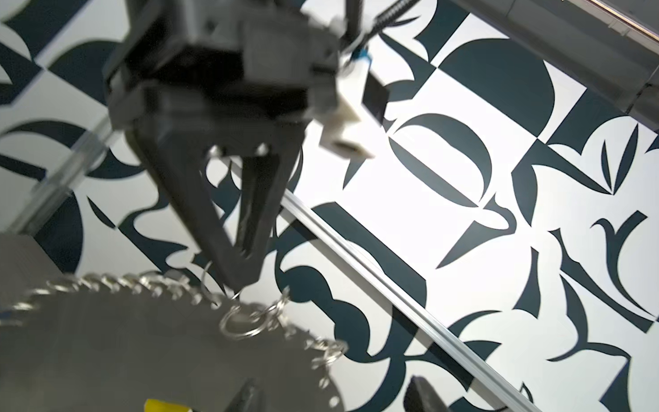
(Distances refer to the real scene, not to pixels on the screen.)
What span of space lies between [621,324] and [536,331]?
141mm

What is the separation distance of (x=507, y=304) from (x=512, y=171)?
23.6 cm

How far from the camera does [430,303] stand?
550mm

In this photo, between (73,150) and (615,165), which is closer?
(615,165)

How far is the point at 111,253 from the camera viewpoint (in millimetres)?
649

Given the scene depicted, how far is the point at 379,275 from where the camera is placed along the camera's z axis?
21.44 inches

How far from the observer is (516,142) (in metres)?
0.578

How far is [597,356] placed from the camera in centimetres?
49.4

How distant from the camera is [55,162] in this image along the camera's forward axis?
66.2 centimetres

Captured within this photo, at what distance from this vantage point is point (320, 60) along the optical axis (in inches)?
4.64

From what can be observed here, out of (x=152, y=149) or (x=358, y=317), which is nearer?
(x=152, y=149)

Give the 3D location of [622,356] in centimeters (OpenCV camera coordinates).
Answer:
(50.5, 24.2, 48.8)

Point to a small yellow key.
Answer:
(164,409)

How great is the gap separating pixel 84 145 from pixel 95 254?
0.226 m

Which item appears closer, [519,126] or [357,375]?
[357,375]

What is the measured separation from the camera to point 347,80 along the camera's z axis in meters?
0.175

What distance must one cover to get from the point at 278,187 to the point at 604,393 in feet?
2.206

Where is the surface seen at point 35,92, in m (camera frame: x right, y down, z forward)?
(-0.529, -0.191, 0.568)
